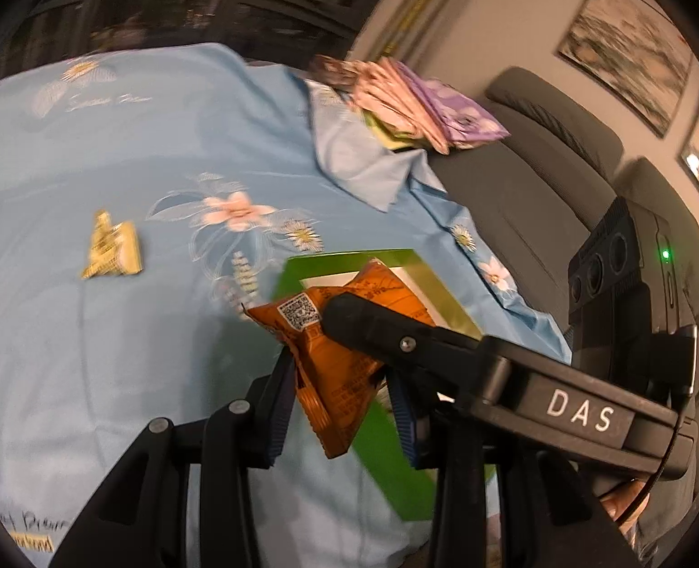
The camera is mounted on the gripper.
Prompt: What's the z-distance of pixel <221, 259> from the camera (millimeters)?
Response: 298

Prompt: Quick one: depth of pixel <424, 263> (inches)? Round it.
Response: 14

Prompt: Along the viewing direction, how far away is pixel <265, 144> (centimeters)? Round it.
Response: 50

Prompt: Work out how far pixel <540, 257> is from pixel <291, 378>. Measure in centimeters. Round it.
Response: 71

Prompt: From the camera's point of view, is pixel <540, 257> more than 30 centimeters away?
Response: yes

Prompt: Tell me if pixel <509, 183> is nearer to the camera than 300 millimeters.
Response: no

